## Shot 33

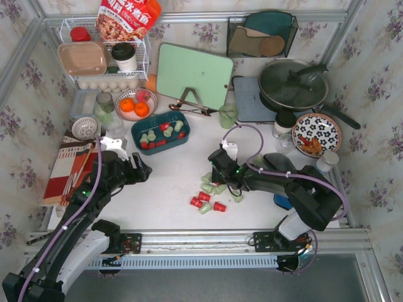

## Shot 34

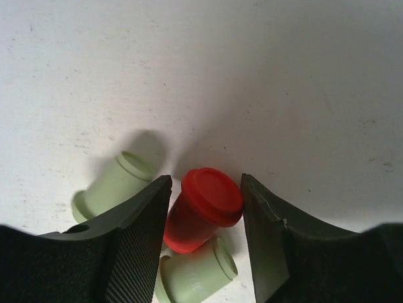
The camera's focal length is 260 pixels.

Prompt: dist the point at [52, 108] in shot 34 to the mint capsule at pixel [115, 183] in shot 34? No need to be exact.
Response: about 7 cm

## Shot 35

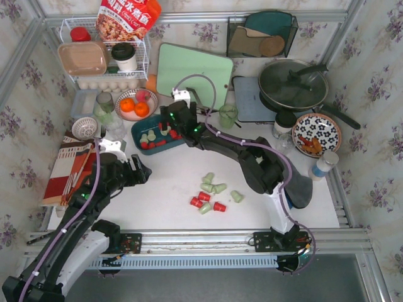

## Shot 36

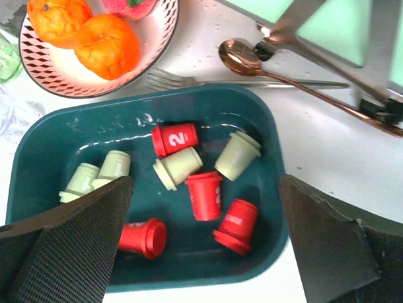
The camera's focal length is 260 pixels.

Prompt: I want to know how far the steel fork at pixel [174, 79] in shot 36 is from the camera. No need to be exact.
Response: about 31 cm

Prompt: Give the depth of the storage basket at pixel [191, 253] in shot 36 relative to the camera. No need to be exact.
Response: about 25 cm

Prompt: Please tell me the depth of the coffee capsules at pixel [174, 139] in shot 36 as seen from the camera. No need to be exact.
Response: about 26 cm

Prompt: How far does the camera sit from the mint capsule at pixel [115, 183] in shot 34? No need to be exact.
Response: about 14 cm

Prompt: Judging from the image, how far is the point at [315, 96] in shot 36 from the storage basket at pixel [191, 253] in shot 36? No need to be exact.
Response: about 21 cm

